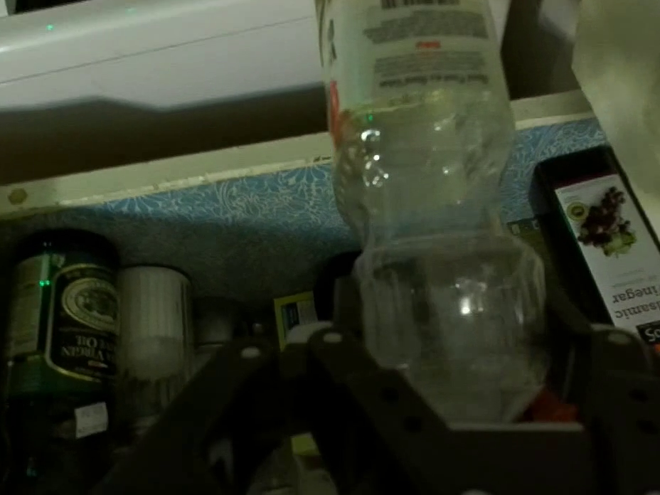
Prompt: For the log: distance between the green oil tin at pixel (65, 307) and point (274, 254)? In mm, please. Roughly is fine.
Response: 164

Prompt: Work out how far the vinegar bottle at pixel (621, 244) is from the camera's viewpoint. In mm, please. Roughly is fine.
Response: 335

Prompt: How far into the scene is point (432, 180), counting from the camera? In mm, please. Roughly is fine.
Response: 152

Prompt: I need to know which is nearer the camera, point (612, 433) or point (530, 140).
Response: point (612, 433)

